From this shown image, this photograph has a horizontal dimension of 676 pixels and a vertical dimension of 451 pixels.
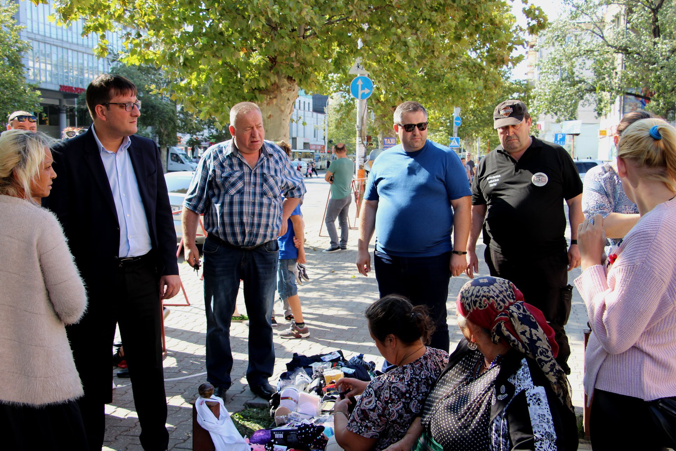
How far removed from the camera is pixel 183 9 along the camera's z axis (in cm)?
845

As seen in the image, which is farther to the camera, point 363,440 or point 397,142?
point 397,142

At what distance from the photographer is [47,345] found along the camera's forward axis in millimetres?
2475

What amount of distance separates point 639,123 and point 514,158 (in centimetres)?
210

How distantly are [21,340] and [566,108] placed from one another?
28721 mm

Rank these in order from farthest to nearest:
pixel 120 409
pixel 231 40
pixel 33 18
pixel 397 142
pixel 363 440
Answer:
pixel 33 18 > pixel 397 142 > pixel 231 40 > pixel 120 409 > pixel 363 440

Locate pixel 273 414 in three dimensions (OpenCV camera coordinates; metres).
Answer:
(-0.45, 1.32, 3.80)

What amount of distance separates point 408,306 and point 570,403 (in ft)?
2.90

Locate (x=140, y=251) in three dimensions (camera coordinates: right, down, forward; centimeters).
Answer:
(-123, 16, 339)

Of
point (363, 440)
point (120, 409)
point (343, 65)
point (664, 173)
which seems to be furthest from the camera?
point (343, 65)

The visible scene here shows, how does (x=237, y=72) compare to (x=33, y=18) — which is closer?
(x=237, y=72)

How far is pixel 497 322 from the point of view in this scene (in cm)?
219

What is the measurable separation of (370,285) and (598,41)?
21947 millimetres

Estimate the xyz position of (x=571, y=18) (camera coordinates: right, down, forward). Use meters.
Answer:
(10.40, -9.22, 24.23)

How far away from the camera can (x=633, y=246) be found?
2.07 m

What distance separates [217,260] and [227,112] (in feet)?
19.0

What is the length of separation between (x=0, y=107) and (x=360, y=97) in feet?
87.4

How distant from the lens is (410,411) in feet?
8.75

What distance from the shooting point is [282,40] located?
8.26 meters

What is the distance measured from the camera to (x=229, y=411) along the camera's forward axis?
4099mm

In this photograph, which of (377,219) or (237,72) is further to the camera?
(237,72)

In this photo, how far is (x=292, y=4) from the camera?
7.66 meters

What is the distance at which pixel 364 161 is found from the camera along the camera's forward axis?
18674 mm
